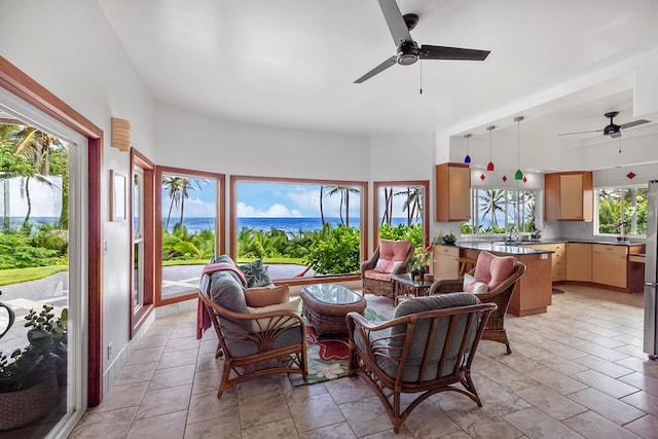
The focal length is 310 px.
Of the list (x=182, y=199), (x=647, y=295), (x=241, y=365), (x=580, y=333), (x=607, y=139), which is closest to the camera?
(x=241, y=365)

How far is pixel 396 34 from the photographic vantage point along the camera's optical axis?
2193 millimetres

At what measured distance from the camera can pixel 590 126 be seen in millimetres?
5383

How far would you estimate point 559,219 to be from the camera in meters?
6.66

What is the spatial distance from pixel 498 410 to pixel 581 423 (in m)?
0.51

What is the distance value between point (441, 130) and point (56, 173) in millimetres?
5485

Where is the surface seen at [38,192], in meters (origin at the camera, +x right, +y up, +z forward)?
(-1.71, 0.16, 1.85)

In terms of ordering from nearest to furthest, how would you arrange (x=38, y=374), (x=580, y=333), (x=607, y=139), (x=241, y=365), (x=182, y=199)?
(x=38, y=374), (x=241, y=365), (x=580, y=333), (x=182, y=199), (x=607, y=139)

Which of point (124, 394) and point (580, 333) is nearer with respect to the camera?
point (124, 394)

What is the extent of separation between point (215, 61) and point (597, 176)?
7.63m

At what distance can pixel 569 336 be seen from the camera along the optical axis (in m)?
3.65

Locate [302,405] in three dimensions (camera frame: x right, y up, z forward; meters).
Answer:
(-0.19, -1.38, 2.34)

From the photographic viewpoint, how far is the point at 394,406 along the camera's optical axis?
2070 mm

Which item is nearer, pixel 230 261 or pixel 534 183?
pixel 230 261

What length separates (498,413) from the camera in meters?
2.23

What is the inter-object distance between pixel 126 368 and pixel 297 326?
1.70 m

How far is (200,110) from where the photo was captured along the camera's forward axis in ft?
15.0

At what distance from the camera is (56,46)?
5.88 ft

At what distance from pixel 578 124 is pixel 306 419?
20.0 feet

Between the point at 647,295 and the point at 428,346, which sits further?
the point at 647,295

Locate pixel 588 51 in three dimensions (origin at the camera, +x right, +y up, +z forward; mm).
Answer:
(2415, 1559, 2926)

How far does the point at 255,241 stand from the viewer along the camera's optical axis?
6.37 meters

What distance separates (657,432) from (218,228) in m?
5.05
